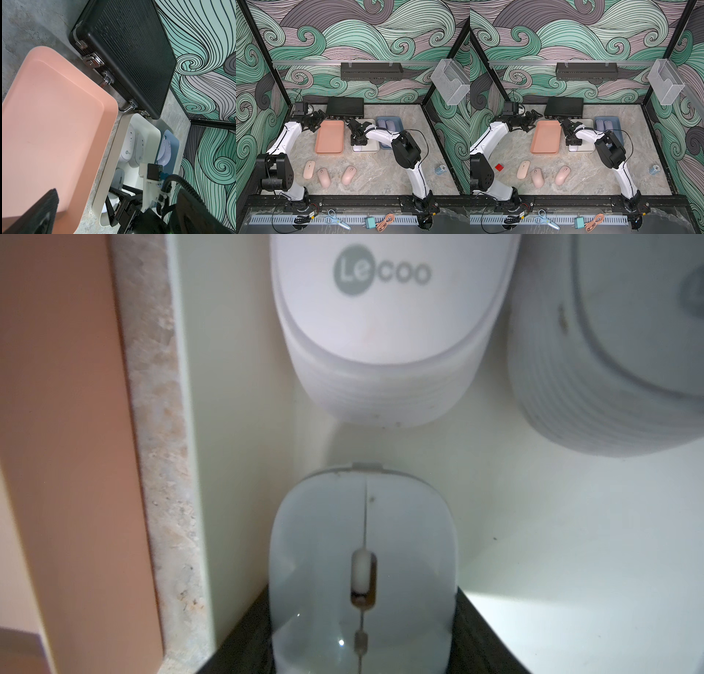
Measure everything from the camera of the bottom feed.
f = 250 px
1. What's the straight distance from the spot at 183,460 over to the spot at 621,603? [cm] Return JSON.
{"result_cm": 18.3}
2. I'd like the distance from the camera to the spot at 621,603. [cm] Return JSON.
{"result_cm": 9.5}
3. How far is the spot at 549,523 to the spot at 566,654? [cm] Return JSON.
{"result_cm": 5.9}
